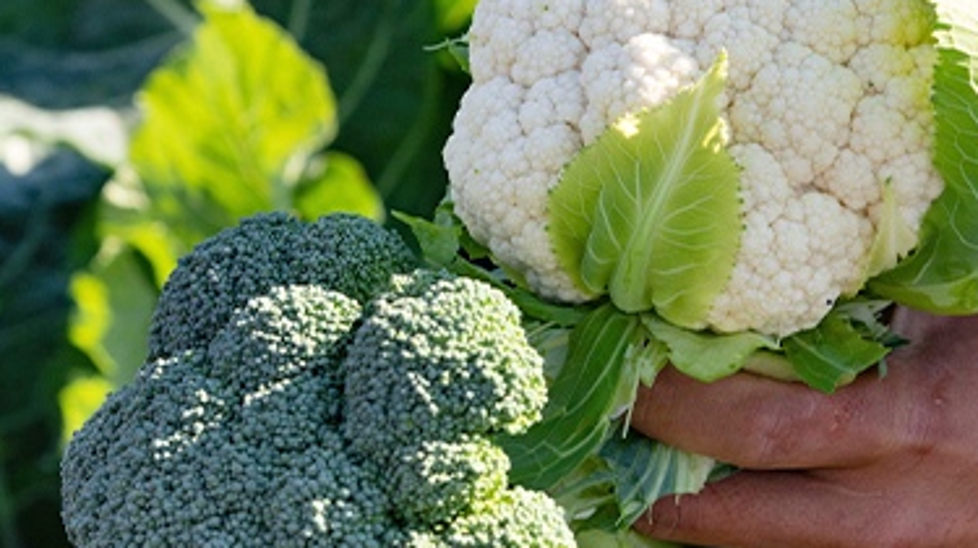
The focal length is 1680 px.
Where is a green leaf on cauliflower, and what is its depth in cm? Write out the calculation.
Pixel: (655, 207)
Endpoints: (619, 309), (721, 56)
Span in pixels = sqrt((721 - 619)^2 + (309 - 56)^2) = 273 px
Actual span: about 7.6 cm
Depth = focal length * actual span / span in pixels = 1680 * 7.6 / 273 = 46.8 cm
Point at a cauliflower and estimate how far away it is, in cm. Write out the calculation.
Pixel: (778, 95)
Endpoints: (470, 69), (929, 90)
Span in pixels = sqrt((929 - 470)^2 + (90 - 69)^2) = 459 px
Actual span: about 13.4 cm
Depth = focal length * actual span / span in pixels = 1680 * 13.4 / 459 = 49.0 cm
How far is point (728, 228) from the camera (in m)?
0.466
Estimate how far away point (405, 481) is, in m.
0.446
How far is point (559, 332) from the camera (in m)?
0.509
